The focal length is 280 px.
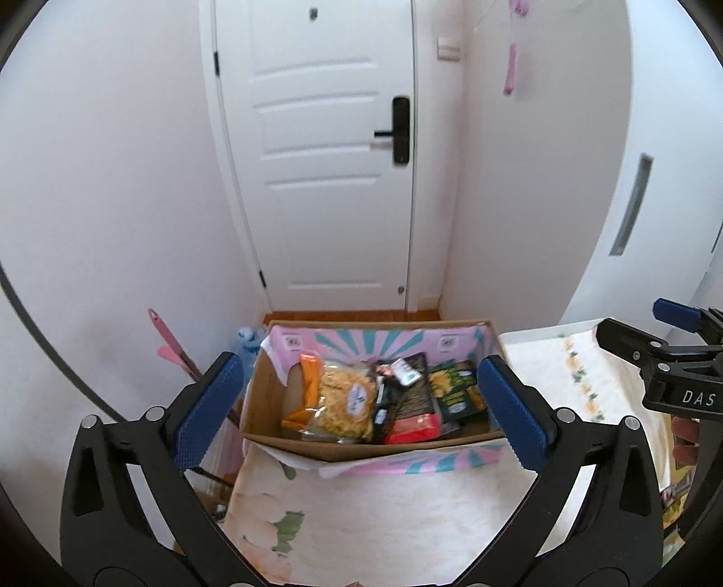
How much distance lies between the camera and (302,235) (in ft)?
4.150

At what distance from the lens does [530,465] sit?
2.38 inches

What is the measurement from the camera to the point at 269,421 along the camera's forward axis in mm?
303

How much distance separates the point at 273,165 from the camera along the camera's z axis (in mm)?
1048

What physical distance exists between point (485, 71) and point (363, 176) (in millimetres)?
635

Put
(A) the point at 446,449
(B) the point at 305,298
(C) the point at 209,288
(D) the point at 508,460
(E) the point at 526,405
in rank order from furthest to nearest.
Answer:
1. (B) the point at 305,298
2. (C) the point at 209,288
3. (D) the point at 508,460
4. (A) the point at 446,449
5. (E) the point at 526,405

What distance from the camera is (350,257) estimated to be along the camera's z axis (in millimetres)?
1341

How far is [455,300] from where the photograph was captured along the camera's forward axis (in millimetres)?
1259

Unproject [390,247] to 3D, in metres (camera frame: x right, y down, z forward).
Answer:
(0.143, -0.146, 1.304)

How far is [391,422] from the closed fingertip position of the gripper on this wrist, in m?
0.227

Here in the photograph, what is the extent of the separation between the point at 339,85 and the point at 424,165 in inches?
18.17

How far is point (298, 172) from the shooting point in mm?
1070

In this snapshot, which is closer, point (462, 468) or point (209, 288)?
point (462, 468)

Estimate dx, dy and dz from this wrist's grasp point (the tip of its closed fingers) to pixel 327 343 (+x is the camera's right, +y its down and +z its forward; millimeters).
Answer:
(-44, 54, 244)

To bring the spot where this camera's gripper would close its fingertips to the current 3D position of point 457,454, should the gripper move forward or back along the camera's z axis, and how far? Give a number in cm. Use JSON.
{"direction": "forward", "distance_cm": 11.7}

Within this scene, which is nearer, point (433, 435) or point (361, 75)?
point (433, 435)

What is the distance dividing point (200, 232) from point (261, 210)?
320 millimetres

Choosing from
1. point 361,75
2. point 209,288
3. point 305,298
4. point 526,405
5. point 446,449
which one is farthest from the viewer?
point 305,298

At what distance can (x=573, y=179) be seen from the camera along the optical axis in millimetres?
392

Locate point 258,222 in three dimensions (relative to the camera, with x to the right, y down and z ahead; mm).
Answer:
(-471, -260, 1223)

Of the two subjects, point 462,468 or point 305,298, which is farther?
point 305,298

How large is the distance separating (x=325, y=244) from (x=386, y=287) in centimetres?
40.2

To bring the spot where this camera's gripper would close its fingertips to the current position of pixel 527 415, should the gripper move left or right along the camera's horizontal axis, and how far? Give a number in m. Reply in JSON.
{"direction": "right", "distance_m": 0.053}

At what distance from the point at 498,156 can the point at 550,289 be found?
0.425 metres

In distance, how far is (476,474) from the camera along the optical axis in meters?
0.274

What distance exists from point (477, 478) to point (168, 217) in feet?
3.347

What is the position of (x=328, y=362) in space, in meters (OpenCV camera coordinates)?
(-0.045, 0.119, 0.384)
